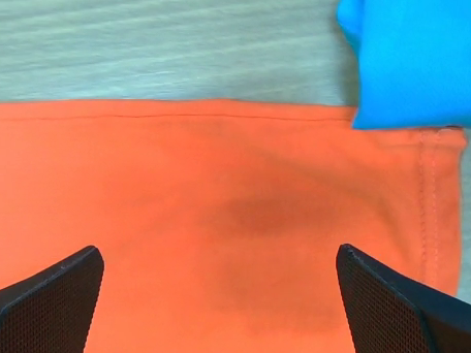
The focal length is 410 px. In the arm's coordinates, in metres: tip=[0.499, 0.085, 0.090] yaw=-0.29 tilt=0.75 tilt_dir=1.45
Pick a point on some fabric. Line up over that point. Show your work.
Fabric: pixel (453, 32)
Where the gripper would land: (242, 218)
Offset right in the image ≈ 0.091 m
Offset up in the image ≈ 0.083 m
Image right, in the arm's axes = (cos(yaw), sin(yaw)) = (cos(-0.29), sin(-0.29)) = (0.958, -0.286)
Image up, in the arm's axes = (-sin(yaw), cos(yaw)) = (0.286, 0.958)
Move = offset right × image right + offset up × image up = 0.091 × (0.958, -0.286) + 0.083 × (0.286, 0.958) = (0.111, 0.053) m
Target = tip + move = (0.499, 0.085) + (0.111, 0.053) = (0.610, 0.138) m
Distance to move = √(0.111² + 0.053²) = 0.123 m
Lined up to begin with (within 0.02 m)? 0.123 ≥ 0.02, so no
